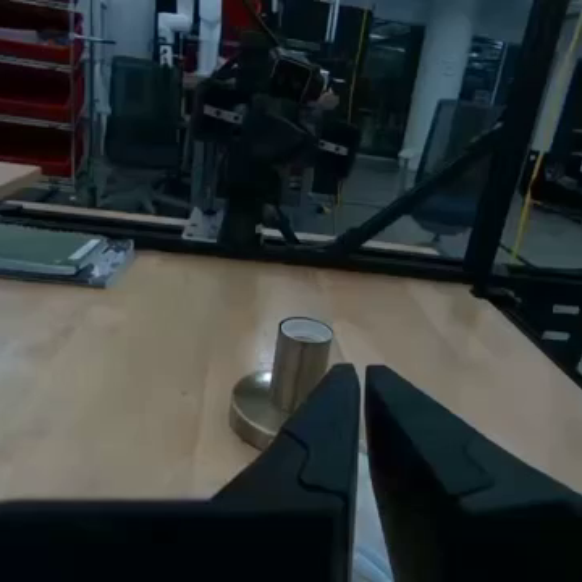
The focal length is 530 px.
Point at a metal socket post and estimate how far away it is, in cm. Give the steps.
Pixel: (269, 393)
Endpoints: (240, 435), (321, 324)
Span in the image = sqrt((321 - 240)**2 + (435 - 324)**2) = 137 px
Real span ~ 9.9 cm
Distance = focal length * real span / span in the image = 530 * 9.9 / 137 = 38.3 cm
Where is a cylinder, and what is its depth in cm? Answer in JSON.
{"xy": [298, 371], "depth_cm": 37.0}
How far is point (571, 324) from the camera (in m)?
0.81
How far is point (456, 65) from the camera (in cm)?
439.1
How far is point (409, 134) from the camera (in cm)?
454.7
